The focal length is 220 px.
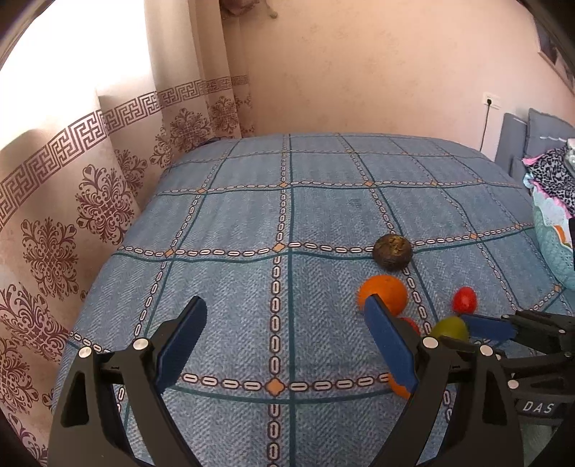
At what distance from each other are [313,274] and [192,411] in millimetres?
152

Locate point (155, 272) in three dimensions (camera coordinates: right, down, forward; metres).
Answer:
(-0.139, 0.038, 0.205)

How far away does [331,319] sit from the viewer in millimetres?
162

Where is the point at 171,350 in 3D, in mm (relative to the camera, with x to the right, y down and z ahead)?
(-44, 44, 70)

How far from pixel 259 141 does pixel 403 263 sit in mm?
427

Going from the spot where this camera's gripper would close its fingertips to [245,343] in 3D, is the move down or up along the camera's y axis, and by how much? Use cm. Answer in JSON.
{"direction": "down", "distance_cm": 4.5}

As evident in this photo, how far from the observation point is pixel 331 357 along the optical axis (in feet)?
0.456

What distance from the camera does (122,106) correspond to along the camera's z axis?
0.936ft

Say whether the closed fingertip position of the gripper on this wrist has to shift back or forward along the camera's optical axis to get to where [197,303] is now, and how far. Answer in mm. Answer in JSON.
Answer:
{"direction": "back", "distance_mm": 28}

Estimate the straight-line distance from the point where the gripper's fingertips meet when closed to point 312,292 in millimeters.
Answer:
55

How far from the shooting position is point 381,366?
5.14 inches

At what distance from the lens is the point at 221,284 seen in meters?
0.193

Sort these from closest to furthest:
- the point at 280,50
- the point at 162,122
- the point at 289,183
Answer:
the point at 289,183
the point at 162,122
the point at 280,50

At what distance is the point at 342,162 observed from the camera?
36.2 cm

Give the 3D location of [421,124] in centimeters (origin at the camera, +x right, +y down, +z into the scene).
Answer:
(79.0, -65.5, 97.8)

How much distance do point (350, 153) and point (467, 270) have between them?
0.986 ft

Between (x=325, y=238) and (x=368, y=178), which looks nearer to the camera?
(x=325, y=238)

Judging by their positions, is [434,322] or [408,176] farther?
[408,176]

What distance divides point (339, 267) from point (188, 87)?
0.578m

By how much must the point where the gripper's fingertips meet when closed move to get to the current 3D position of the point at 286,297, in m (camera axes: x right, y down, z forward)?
(0.001, 0.014, 0.046)

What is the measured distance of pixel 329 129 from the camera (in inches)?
42.71

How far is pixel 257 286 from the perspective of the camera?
18.8cm

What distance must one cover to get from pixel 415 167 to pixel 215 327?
40.0cm

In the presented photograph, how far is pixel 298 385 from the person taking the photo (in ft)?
0.411

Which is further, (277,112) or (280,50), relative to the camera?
(277,112)

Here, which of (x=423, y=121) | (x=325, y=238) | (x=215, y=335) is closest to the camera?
(x=215, y=335)

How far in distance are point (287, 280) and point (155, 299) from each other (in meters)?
0.129
